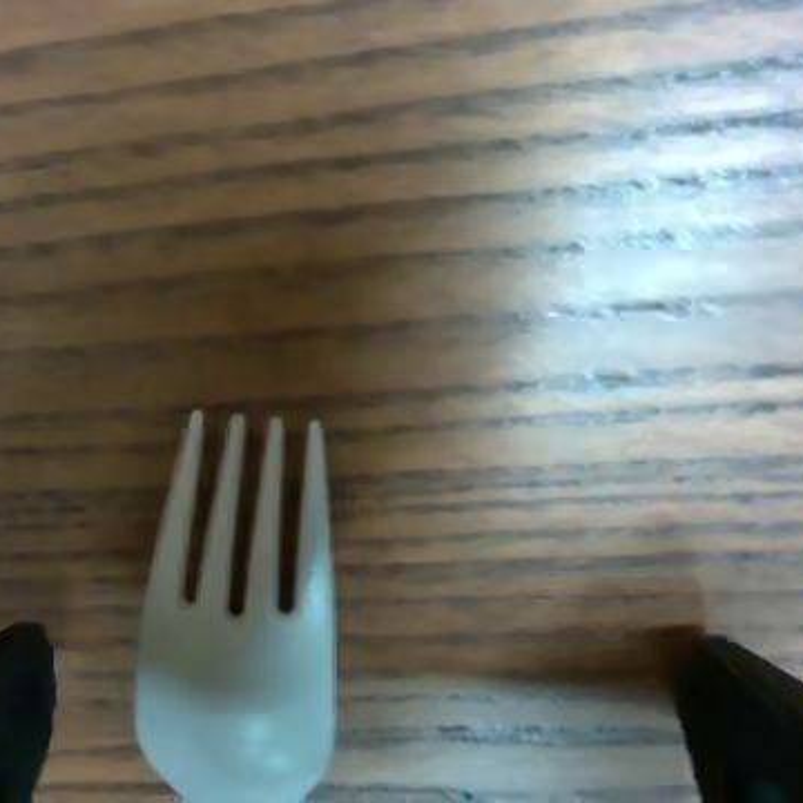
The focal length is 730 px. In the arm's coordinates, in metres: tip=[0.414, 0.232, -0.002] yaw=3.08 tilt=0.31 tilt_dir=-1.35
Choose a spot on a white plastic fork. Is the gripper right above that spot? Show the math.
White plastic fork: at (233, 703)
Going straight down, the gripper lands at: (369, 641)
Gap right in the image: about -0.017 m
Gap up in the image: about -0.005 m
Image right, in the arm's axes = (cos(yaw), sin(yaw)) = (cos(3.08), sin(3.08)) = (-0.998, 0.062)
Image up, in the arm's axes = (-sin(yaw), cos(yaw)) = (-0.062, -0.998)
Move = gap right * image right + gap up * image up = -0.017 * (-0.998, 0.062) + (-0.005) * (-0.062, -0.998) = (0.017, 0.004) m
Target = tip + move = (0.414, 0.232) + (0.017, 0.004) = (0.431, 0.236) m
Distance to move = sqrt(0.017^2 + 0.004^2) = 0.017 m
Lined up (within 0.02 m)? 0.017 < 0.02, so yes
